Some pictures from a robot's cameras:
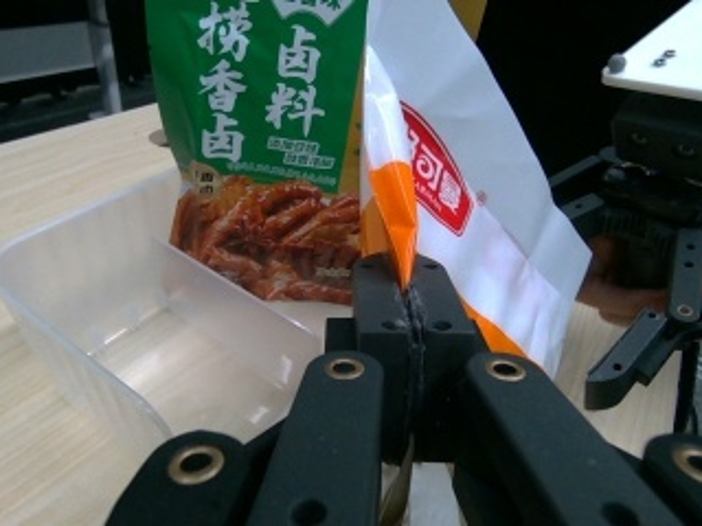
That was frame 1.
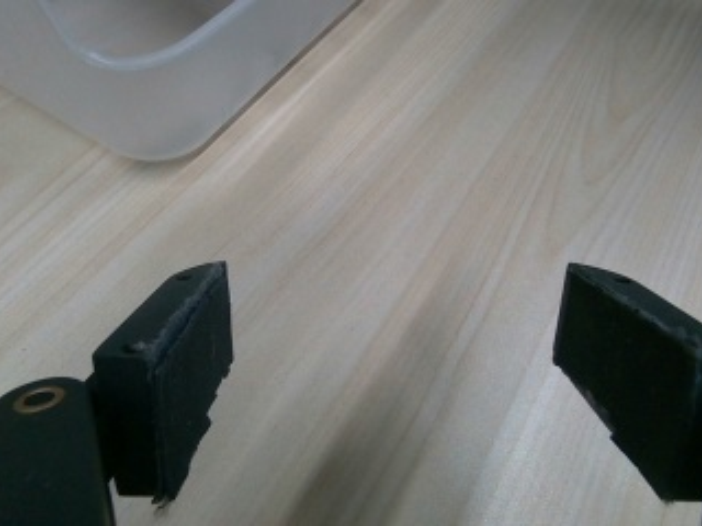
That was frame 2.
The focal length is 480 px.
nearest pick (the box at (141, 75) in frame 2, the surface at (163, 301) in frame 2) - the surface at (163, 301) in frame 2
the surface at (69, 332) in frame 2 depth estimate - 14.0 cm
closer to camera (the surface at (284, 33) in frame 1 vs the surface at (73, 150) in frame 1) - the surface at (284, 33) in frame 1
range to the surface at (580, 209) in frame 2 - 18.3 cm
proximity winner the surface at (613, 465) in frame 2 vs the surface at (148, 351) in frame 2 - the surface at (148, 351) in frame 2
